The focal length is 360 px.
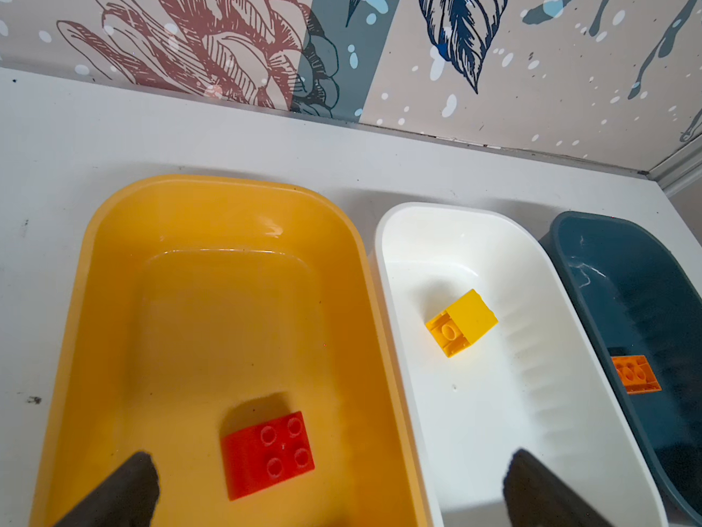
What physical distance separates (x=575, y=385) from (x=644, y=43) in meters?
0.416

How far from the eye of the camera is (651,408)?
36.2 cm

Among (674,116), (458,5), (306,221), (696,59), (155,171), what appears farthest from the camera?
(674,116)

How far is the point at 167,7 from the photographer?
0.312m

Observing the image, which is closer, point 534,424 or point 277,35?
point 534,424

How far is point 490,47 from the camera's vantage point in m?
0.417

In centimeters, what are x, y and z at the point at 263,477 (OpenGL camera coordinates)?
(-4.9, -11.1, -19.8)

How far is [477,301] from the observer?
0.988 ft

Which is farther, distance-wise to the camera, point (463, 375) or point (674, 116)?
point (674, 116)

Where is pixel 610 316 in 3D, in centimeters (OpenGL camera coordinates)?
(27.6, -5.3, -40.7)

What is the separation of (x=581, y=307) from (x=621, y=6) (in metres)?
0.333

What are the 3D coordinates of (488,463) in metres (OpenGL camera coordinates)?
(0.100, -0.137, -0.273)

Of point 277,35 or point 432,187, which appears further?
point 432,187

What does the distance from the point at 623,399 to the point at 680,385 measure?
160 mm

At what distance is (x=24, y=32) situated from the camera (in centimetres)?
29.8

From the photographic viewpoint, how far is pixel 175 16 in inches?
12.52

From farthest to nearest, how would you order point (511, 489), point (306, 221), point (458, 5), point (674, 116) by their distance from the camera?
point (674, 116) > point (458, 5) > point (306, 221) > point (511, 489)

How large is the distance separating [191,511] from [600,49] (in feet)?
1.933

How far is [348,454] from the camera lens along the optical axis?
235 mm

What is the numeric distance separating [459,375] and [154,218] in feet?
0.830

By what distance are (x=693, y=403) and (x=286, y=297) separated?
15.26 inches

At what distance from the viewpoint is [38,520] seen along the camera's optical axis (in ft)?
0.412

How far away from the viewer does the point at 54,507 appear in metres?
0.133
